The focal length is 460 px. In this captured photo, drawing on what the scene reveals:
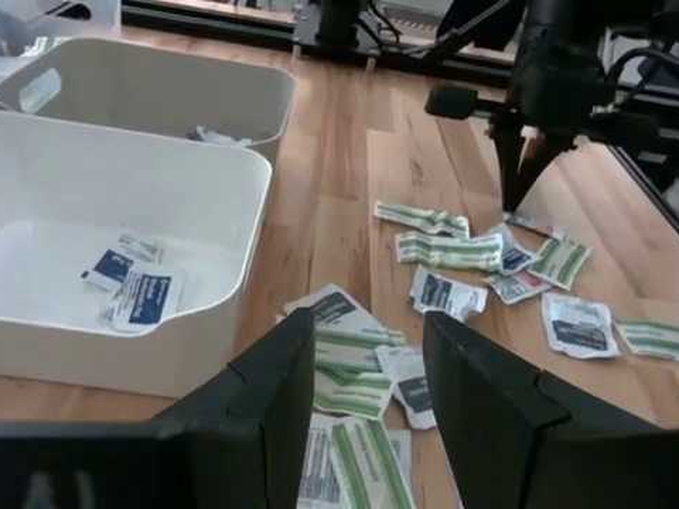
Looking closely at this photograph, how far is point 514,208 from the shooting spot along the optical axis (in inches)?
17.10

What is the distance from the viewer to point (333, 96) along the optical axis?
0.569m

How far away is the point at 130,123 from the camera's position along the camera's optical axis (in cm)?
42.3

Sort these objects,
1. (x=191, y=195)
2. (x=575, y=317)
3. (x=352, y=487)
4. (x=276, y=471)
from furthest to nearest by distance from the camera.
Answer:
1. (x=575, y=317)
2. (x=191, y=195)
3. (x=352, y=487)
4. (x=276, y=471)

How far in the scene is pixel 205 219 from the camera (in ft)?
1.039

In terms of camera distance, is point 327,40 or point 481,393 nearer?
point 481,393

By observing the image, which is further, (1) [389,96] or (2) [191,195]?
(1) [389,96]

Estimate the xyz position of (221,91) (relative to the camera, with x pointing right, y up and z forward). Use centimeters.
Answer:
(-10.5, 14.5, 40.6)

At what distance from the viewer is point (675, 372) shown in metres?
0.313

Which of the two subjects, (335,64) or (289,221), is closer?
(289,221)

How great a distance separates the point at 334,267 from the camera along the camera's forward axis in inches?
13.39

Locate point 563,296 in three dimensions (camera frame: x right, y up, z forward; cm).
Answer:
(17.1, -3.2, 35.0)

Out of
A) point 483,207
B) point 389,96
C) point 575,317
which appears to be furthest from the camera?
point 389,96

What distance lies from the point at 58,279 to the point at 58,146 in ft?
0.275

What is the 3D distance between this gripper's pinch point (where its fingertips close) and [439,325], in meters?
0.019

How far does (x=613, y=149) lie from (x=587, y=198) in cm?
15.0

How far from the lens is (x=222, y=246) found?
0.326 m

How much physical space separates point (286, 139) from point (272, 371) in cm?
42.6

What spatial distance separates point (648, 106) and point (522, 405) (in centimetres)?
80.1

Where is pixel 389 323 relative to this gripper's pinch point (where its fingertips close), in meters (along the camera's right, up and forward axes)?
(0.024, -0.026, 0.198)

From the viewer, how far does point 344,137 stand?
0.495 m

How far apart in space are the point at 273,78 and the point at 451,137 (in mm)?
234

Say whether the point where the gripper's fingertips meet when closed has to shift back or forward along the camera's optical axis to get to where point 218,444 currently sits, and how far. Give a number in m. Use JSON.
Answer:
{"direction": "back", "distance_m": 0.070}

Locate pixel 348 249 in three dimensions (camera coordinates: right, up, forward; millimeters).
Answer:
(7, 4, 358)

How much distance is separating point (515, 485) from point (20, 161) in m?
0.336

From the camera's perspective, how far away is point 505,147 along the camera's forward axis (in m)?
0.415

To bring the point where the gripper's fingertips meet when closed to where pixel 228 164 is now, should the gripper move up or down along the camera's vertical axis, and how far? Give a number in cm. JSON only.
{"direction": "up", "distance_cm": 7.7}
